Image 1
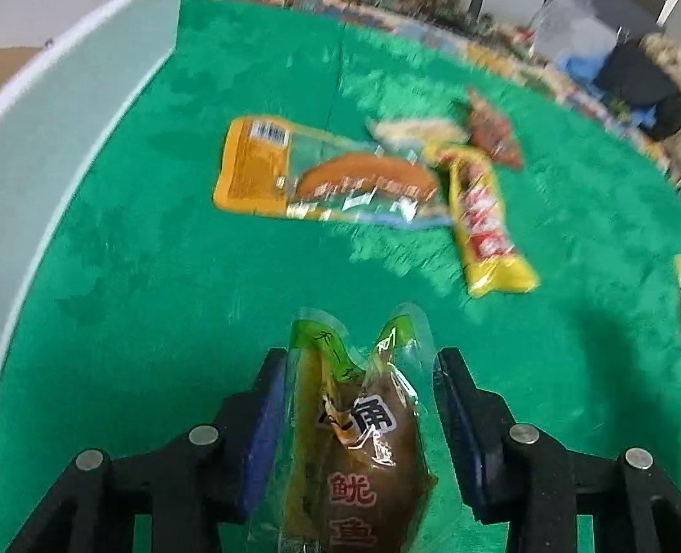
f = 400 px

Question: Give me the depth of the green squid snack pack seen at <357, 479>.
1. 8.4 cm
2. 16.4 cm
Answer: 1

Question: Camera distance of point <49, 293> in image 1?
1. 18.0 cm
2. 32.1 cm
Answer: 1

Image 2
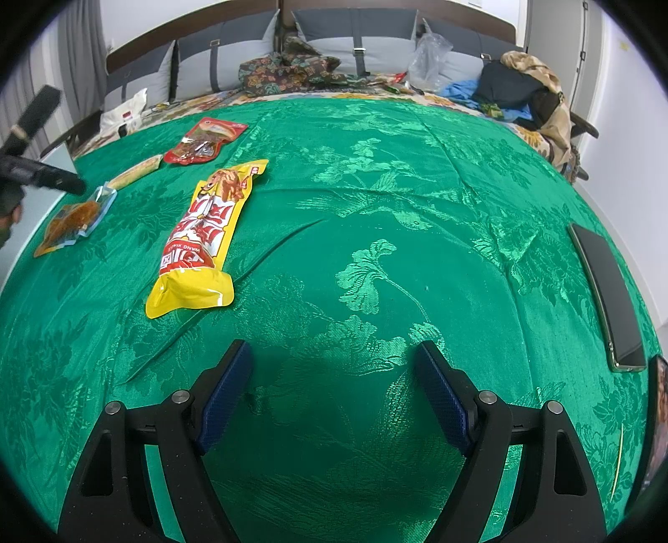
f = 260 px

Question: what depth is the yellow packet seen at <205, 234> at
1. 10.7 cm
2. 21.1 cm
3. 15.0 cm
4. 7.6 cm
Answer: 3

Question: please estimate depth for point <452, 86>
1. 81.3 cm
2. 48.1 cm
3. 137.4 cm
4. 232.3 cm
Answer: 1

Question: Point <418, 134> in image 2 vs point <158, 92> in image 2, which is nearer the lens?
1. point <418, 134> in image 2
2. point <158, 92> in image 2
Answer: 1

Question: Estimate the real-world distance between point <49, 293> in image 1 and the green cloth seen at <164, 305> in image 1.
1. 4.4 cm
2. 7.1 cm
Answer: 2

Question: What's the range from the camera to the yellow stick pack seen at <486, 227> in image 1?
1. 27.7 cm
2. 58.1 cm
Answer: 1

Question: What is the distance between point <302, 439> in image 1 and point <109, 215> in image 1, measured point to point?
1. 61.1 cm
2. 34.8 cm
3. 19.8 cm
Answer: 3

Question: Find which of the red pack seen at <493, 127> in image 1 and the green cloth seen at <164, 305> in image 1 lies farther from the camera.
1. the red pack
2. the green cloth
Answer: 1

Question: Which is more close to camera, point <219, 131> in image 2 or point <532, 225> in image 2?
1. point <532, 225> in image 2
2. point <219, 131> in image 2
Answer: 1

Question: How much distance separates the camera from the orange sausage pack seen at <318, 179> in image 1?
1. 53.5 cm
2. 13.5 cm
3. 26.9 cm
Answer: 3

